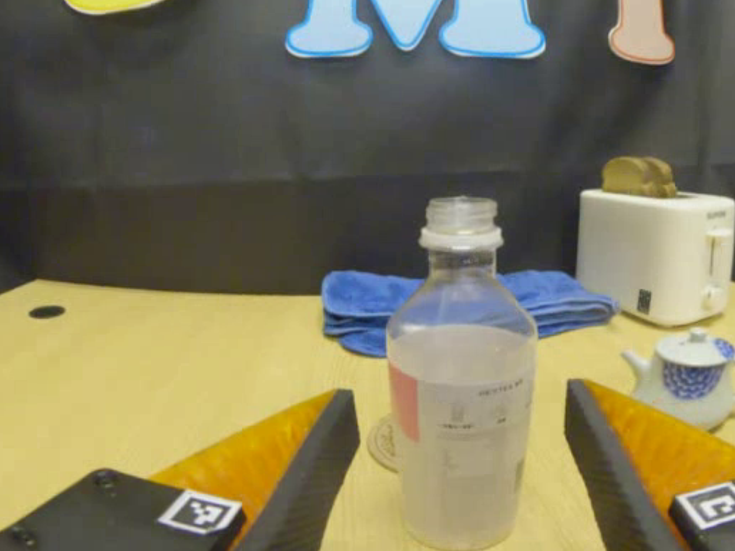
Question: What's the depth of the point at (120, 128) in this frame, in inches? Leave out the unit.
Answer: 23.8

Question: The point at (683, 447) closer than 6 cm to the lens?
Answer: No

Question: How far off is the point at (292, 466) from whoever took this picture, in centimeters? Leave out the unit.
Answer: 10.4

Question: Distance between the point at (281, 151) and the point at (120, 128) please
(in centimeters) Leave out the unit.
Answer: 27.5

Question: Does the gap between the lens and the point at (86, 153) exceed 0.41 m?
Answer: Yes

